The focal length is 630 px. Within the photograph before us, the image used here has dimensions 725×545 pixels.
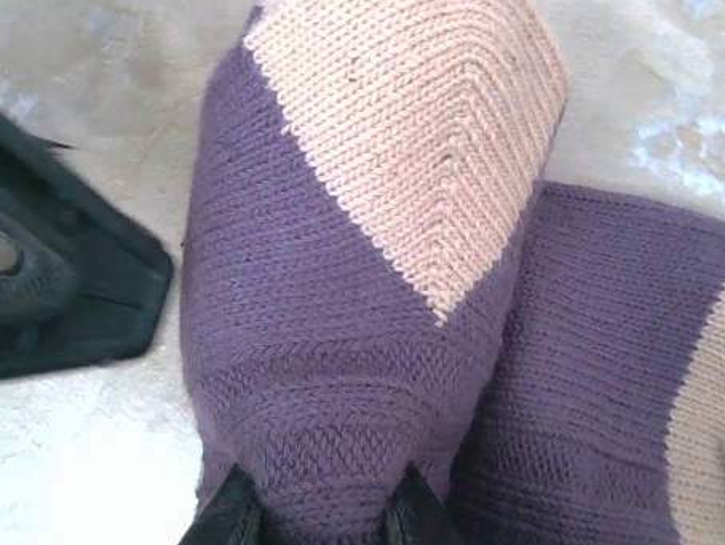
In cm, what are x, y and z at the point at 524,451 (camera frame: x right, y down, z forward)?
(2.6, 2.9, 10.4)

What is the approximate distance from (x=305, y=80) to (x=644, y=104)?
7.3 cm

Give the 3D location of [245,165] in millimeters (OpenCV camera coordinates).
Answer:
(-16, -15, 86)

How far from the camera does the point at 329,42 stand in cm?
8.6

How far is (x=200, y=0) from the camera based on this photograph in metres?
0.147

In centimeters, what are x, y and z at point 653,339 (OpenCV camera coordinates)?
(4.9, 1.1, 11.0)

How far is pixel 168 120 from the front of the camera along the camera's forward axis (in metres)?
0.142

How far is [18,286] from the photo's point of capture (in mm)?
73

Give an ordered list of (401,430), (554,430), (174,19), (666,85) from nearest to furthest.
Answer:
(401,430), (554,430), (666,85), (174,19)

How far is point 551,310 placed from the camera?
0.366 ft

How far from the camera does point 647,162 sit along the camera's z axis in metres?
0.122

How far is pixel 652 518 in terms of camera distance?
0.335 ft

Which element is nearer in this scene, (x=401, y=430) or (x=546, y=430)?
(x=401, y=430)

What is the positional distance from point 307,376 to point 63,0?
0.132 metres

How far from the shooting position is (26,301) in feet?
0.238

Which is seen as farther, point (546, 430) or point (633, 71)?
point (633, 71)

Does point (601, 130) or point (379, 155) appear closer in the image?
point (379, 155)

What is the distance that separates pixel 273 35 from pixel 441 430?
60 millimetres

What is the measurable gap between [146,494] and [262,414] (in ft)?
0.209

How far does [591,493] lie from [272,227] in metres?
0.066

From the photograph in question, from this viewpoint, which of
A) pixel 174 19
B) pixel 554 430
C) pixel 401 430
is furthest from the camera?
pixel 174 19

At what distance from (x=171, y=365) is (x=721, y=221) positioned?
4.28 inches

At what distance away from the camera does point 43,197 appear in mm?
73
